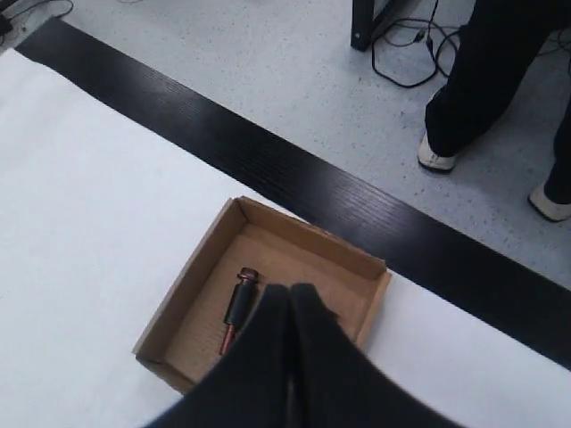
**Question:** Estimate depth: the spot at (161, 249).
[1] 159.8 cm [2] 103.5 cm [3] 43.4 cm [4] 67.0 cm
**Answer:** 3

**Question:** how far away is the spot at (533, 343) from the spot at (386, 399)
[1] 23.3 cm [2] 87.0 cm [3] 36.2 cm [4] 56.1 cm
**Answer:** 3

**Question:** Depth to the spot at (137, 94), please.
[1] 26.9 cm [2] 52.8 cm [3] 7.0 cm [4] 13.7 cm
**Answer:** 2

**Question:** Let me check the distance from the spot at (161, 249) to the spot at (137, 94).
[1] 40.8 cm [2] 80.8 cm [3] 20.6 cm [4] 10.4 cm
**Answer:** 3

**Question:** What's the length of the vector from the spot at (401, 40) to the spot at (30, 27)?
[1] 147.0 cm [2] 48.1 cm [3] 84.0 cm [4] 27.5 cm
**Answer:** 1

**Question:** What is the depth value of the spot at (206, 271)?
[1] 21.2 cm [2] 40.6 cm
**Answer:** 2

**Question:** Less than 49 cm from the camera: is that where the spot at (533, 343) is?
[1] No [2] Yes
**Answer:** 2

